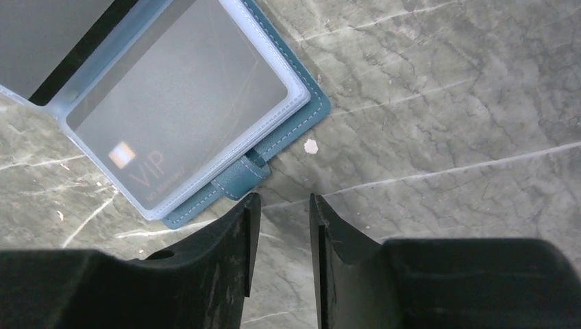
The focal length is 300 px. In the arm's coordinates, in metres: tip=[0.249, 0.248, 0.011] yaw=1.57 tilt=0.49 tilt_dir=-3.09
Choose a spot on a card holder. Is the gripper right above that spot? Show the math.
Card holder: at (244, 174)
Where the gripper would land: (284, 196)
Offset right in the picture: about -0.018 m
Offset up in the picture: about 0.016 m
Picture right, in the arm's axes = (cos(yaw), sin(yaw)) = (cos(1.57), sin(1.57)) = (0.001, 1.000)
Picture up, in the arm's axes = (-sin(yaw), cos(yaw)) = (-1.000, 0.001)
Move = offset right * picture right + offset up * picture up = -0.018 * (0.001, 1.000) + 0.016 * (-1.000, 0.001) = (-0.016, -0.018) m
Goal = tip + move = (0.249, 0.248) + (-0.016, -0.018) = (0.233, 0.230) m
Distance to move = sqrt((-0.016)^2 + (-0.018)^2) = 0.024 m
Lined up (within 0.02 m)? 0.024 >= 0.02, so no
